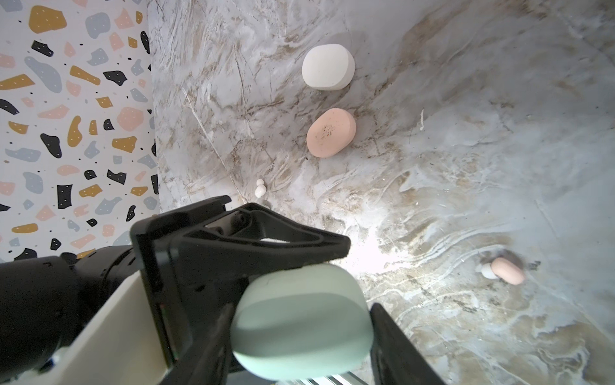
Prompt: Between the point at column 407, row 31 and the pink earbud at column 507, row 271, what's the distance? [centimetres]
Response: 21.9 cm.

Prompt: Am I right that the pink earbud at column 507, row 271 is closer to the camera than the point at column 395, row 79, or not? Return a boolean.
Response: True

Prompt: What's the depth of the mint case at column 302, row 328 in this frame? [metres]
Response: 0.083 m.

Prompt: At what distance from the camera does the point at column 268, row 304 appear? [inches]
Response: 3.3 in.

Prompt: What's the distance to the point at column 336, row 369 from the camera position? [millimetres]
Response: 87 mm.

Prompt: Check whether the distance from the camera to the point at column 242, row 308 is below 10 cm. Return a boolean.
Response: True

